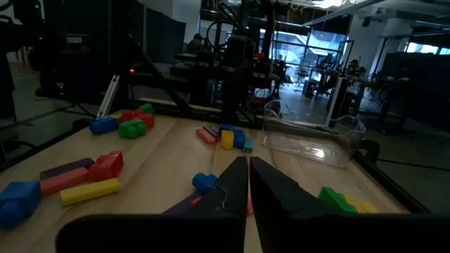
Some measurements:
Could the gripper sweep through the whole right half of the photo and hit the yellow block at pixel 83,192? no
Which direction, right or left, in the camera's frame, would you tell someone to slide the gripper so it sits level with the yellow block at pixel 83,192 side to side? left
